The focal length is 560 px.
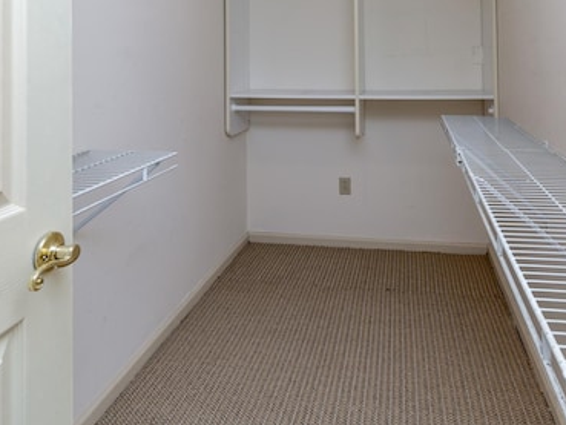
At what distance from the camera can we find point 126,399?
7.06ft

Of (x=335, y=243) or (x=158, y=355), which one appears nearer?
(x=158, y=355)

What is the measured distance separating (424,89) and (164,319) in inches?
82.8

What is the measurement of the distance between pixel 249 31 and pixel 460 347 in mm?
2416

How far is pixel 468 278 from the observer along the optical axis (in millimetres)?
3154

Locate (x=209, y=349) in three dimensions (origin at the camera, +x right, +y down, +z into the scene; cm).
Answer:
(-31, 58, 250)

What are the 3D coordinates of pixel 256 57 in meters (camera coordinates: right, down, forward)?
(-0.17, -1.04, 3.73)

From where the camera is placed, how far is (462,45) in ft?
11.2

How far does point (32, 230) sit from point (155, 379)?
1.50 meters

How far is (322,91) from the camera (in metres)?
3.57

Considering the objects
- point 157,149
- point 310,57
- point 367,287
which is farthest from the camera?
point 310,57

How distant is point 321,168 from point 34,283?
2979mm

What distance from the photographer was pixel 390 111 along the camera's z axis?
11.8 feet

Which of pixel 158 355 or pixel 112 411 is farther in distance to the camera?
pixel 158 355

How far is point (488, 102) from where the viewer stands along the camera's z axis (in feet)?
10.7

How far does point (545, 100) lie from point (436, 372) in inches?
45.3

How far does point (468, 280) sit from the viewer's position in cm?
313

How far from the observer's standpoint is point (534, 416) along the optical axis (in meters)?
1.88

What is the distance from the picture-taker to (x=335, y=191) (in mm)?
3770

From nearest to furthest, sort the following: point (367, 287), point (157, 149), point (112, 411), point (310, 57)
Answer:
point (112, 411), point (157, 149), point (367, 287), point (310, 57)

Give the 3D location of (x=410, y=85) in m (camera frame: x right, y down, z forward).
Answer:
(0.83, -0.82, 3.53)

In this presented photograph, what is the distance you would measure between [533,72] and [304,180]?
1.81 metres
